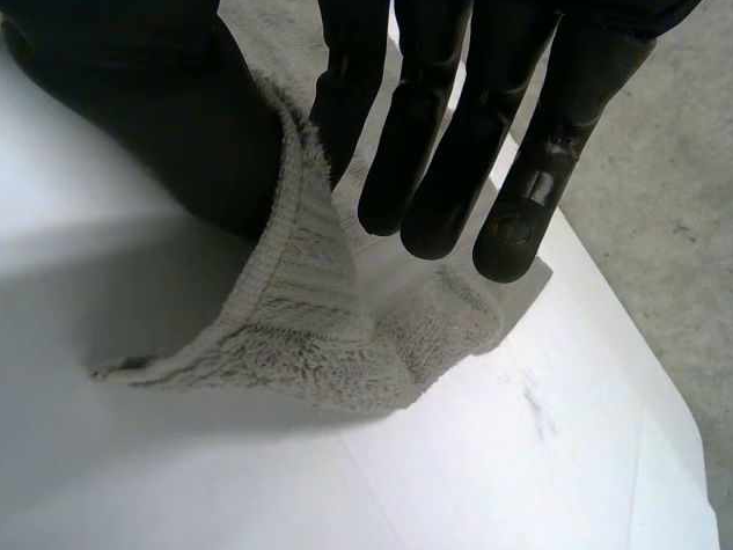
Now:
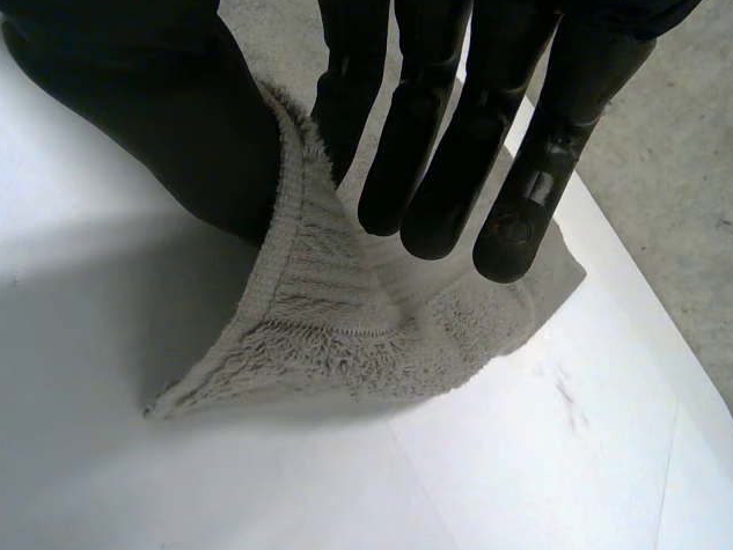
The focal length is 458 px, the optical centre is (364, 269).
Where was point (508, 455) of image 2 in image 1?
[475, 469]
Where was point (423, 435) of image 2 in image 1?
[382, 452]
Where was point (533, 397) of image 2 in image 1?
[499, 407]
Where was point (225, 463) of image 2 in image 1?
[150, 494]
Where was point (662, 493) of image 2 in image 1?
[631, 501]
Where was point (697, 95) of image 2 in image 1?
[653, 104]
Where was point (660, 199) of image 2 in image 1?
[621, 206]
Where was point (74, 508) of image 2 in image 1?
out of view
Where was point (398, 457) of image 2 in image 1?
[355, 477]
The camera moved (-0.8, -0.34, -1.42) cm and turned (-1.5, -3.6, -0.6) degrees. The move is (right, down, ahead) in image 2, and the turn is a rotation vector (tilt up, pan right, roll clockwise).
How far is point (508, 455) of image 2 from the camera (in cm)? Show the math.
In image 1: (475, 469)
Lens distortion: small
Without the rotation = (475, 469) rotated by (1.5, 3.6, 0.6) degrees = (502, 459)
Disparity in x = 502 - 508 = -6 px, too small to triangulate
Estimated depth ≈ 24.3 cm
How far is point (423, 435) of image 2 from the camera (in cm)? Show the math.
In image 1: (382, 452)
Lens distortion: small
Without the rotation = (382, 452) rotated by (1.5, 3.6, 0.6) degrees = (409, 439)
Disparity in x = 409 - 423 = -14 px
Pixels from centre = 409 - 364 = 45 px
Depth = (focal length * move right - pixels from centre * move ahead) / disparity = (458 * (-0.8) - 45 * (-1.42)) / (-14) = (-366.4 - (-63.9)) / (-14) = -302.5 / (-14) = 21.6 cm
